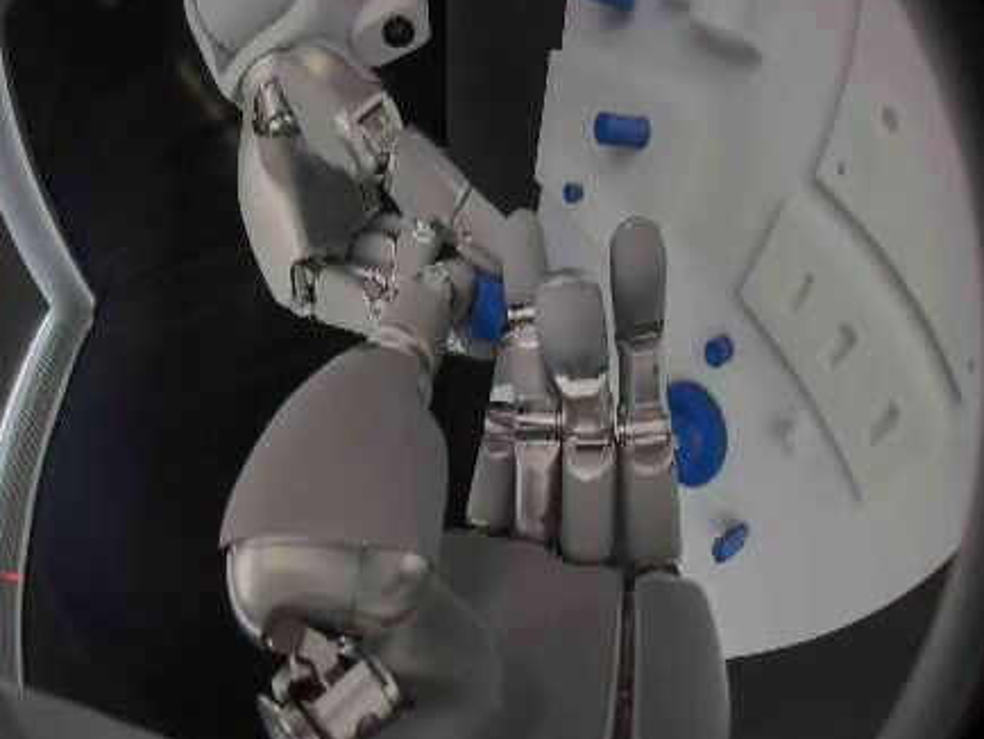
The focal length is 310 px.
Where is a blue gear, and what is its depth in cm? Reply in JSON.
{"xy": [690, 431], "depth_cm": 16.7}
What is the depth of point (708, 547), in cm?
17.1
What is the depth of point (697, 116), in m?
0.127
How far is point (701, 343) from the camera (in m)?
0.163
